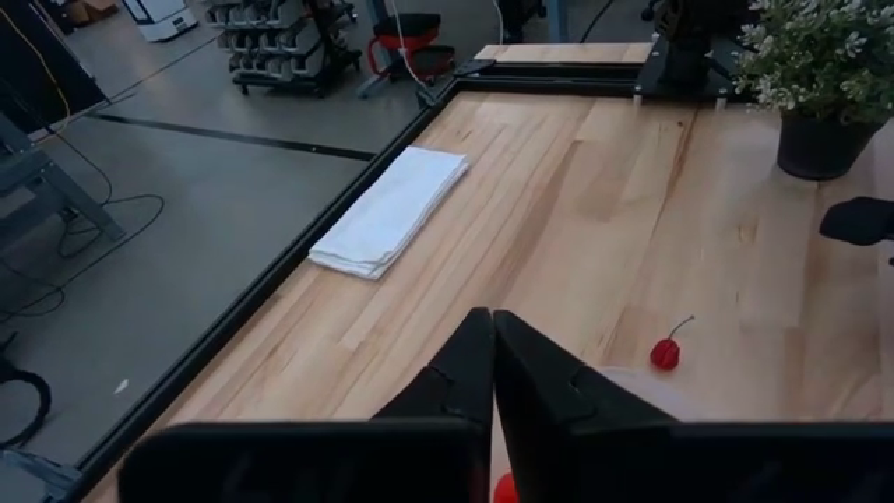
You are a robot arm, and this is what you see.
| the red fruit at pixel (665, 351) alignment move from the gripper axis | right: 0.167 meters, then down: 0.146 meters |
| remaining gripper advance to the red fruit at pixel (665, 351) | 0.228 meters |
